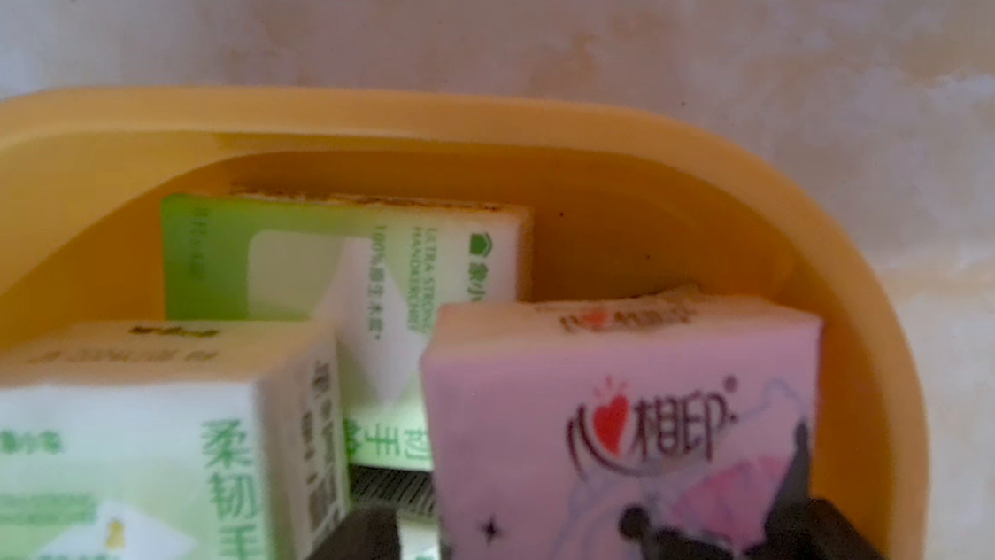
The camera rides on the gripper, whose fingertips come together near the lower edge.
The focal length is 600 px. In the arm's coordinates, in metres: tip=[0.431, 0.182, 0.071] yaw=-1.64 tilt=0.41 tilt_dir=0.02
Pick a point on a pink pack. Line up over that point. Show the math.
Pink pack: at (611, 424)
Where the gripper would land: (583, 555)
Gap right in the image ≈ 0.004 m
Gap up in the image ≈ 0.026 m
Image right, in the arm's axes = (cos(yaw), sin(yaw)) = (cos(-1.64), sin(-1.64)) = (-0.069, -0.998)
Image up, in the arm's axes = (-sin(yaw), cos(yaw)) = (0.998, -0.069)
Move = gap right × image right + gap up × image up = 0.004 × (-0.069, -0.998) + 0.026 × (0.998, -0.069) = (0.026, -0.006) m
New position = tip + move = (0.431, 0.182) + (0.026, -0.006) = (0.457, 0.176) m
Length of the move = √(0.026² + (-0.006)²) = 0.027 m
Lined up before the move (within 0.02 m)? 0.027 ≥ 0.02, so no
